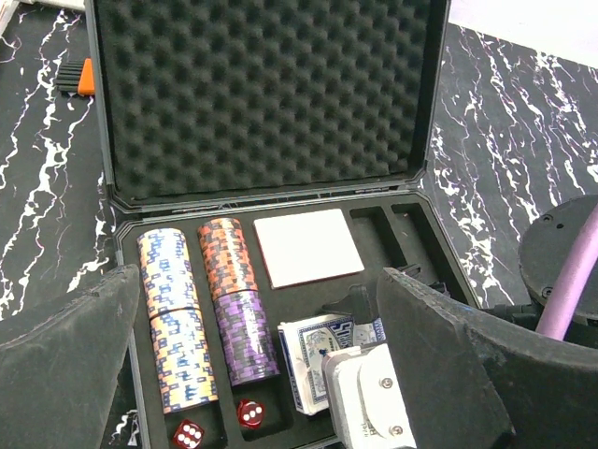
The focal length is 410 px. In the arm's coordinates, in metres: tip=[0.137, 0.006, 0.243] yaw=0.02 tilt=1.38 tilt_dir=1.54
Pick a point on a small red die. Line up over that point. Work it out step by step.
Small red die: at (186, 432)
Spot straight below the gripper: (197, 359)
Error right in the picture ≈ -0.001 m
Error up in the picture ≈ -0.047 m
Picture right, in the arm's axes = (cos(yaw), sin(yaw)) = (cos(0.02), sin(0.02)) = (1.000, 0.020)
Picture up, in the arm's axes = (-sin(yaw), cos(yaw)) = (-0.020, 1.000)
Move = error right · picture right + error up · picture up = -0.001 · (1.000, 0.020) + (-0.047) · (-0.020, 1.000) = (0.000, -0.047) m
Target = tip + move = (0.137, 0.006) + (0.000, -0.047) = (0.137, -0.041) m
Length of the move = √(0.000² + (-0.047)²) = 0.047 m
Lined up to begin with (within 0.02 m)? 0.047 ≥ 0.02, so no
